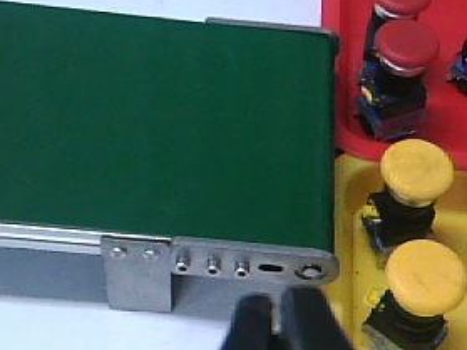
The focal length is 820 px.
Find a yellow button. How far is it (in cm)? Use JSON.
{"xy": [424, 268], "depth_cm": 38.4}
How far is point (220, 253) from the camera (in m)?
0.391
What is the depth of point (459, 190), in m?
0.489
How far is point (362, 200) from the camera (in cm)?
48.6
